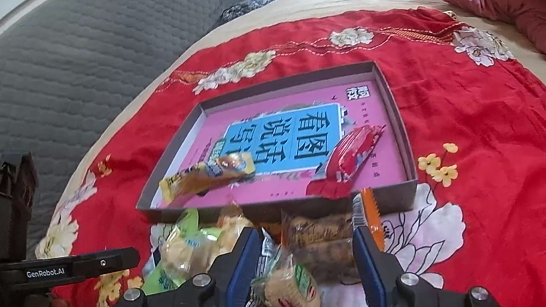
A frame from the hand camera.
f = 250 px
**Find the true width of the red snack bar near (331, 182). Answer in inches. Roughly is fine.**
1

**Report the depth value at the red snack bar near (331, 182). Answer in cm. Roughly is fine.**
19

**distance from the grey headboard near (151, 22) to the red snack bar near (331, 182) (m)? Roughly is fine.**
1.06

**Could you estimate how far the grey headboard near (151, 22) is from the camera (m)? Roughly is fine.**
0.73

